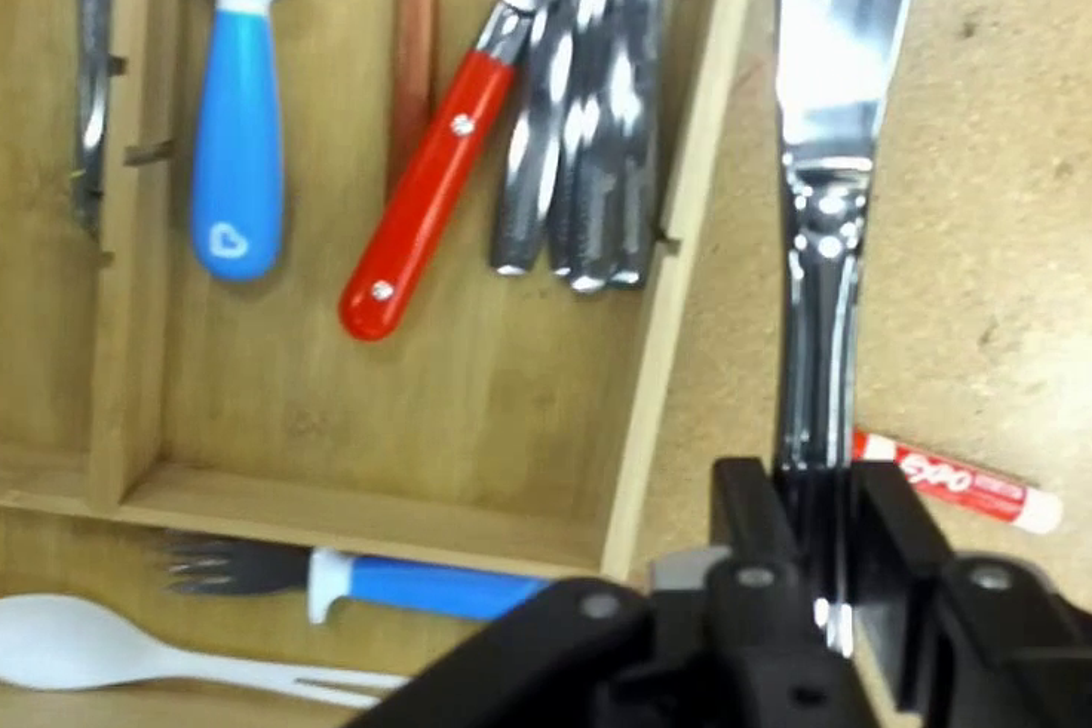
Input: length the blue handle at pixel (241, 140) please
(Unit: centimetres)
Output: Approx. 7.1 centimetres
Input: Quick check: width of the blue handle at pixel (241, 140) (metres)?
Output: Approx. 0.022 metres
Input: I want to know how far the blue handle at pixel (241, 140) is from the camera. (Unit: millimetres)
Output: Approx. 293 millimetres
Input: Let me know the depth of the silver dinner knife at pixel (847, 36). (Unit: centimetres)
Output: Approx. 15.1 centimetres
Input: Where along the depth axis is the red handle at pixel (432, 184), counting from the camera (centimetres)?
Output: Approx. 29.9 centimetres
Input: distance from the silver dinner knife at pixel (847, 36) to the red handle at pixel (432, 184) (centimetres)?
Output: Approx. 17.0 centimetres
